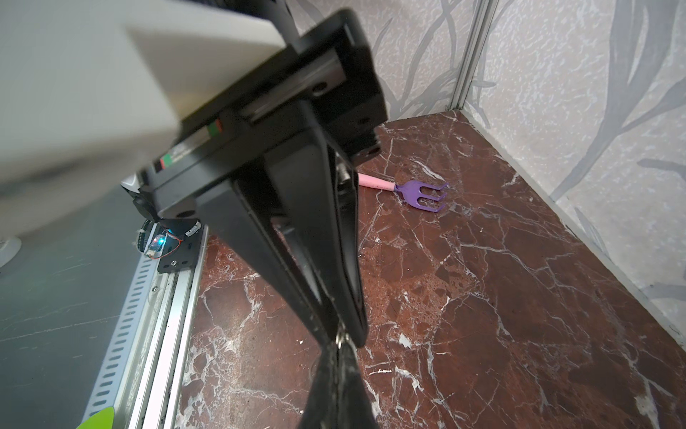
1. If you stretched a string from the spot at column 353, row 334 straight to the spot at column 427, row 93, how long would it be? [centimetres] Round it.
~81 centimetres.
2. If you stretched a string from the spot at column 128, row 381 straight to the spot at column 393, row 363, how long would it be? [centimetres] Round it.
~40 centimetres.
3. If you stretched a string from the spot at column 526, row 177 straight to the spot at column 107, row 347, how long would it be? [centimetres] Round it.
~88 centimetres.
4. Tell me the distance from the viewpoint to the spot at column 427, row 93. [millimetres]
~741 millimetres.
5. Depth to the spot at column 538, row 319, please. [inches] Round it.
~15 inches.
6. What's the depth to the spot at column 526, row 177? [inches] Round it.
~22 inches.
